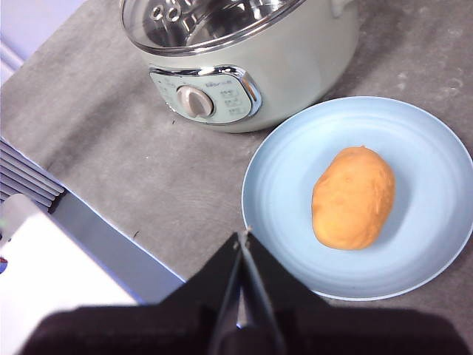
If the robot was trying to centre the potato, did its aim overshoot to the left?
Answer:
Yes
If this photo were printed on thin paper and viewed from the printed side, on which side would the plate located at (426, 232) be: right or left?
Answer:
Right
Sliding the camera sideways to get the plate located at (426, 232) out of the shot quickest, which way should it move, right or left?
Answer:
Left
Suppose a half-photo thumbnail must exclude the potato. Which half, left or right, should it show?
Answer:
Left
